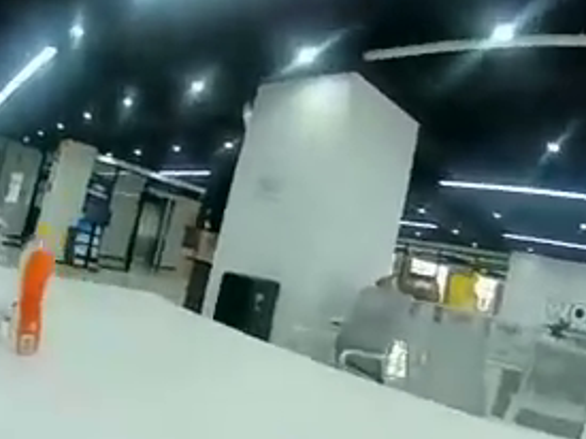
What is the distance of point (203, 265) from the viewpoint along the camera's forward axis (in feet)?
12.908

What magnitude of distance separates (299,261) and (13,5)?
3.576 meters

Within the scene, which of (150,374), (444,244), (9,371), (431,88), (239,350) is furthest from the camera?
(444,244)

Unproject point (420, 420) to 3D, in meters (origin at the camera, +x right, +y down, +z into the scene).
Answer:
(0.271, 0.421, 0.855)

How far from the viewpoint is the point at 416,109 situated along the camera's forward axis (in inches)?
159.94

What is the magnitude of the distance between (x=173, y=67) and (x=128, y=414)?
4.145 m

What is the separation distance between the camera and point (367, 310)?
256.3 centimetres

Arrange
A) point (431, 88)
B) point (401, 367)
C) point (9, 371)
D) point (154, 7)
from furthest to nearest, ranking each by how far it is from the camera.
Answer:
point (431, 88), point (154, 7), point (401, 367), point (9, 371)

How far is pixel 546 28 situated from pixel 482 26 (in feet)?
1.461

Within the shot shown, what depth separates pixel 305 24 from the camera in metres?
3.188

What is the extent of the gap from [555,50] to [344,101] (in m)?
1.638

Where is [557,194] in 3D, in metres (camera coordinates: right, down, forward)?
(3.054, -0.335, 4.587)

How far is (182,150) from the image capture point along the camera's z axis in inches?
218.47

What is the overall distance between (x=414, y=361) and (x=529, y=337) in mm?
623

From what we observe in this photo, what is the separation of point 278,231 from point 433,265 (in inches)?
136.74

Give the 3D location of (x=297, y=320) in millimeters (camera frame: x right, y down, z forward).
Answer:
(29, 686, 3007)

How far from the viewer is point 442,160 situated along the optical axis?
195.82 inches

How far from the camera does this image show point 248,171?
3.673m

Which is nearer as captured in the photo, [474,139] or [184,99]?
[474,139]

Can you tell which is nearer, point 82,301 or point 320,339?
point 82,301

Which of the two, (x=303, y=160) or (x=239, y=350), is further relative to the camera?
(x=303, y=160)

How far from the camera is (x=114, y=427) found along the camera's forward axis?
1.696 ft

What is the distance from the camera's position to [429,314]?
2271 millimetres
